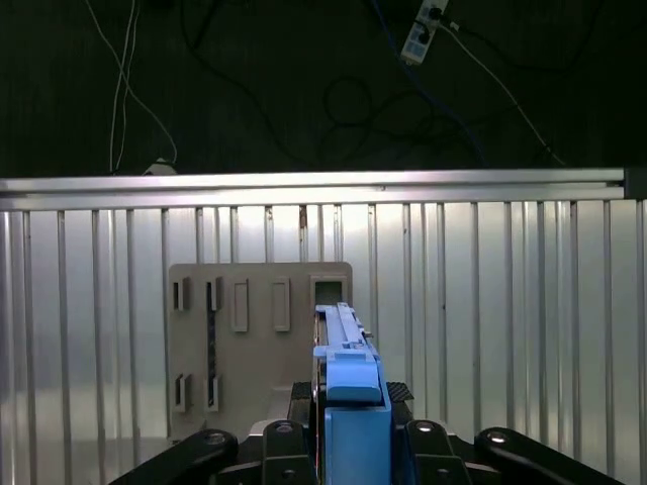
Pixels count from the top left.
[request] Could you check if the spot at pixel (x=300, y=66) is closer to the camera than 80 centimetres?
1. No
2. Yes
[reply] 1.
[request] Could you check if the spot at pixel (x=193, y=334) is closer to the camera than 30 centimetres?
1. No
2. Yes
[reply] 1.
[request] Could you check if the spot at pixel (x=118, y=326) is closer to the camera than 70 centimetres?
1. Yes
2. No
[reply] 1.
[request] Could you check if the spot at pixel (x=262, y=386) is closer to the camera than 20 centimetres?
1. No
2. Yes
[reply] 1.
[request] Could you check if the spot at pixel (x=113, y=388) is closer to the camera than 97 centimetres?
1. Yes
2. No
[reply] 1.
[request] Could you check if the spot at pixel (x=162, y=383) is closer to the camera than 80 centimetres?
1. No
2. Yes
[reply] 2.
